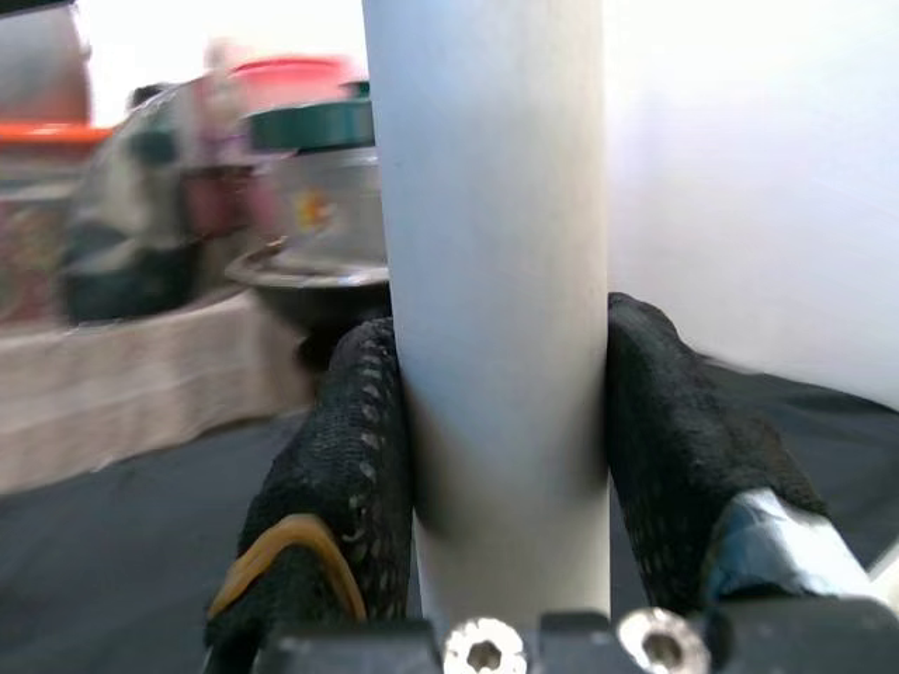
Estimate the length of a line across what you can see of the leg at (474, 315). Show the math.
Physical span ≈ 2.9 cm
Edges: (393, 318), (605, 312)
Span in the image = √((605 - 393)² + (318 - 312)²) = 212 px
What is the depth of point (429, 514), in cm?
8.6
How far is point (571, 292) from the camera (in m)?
0.073
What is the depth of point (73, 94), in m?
0.813
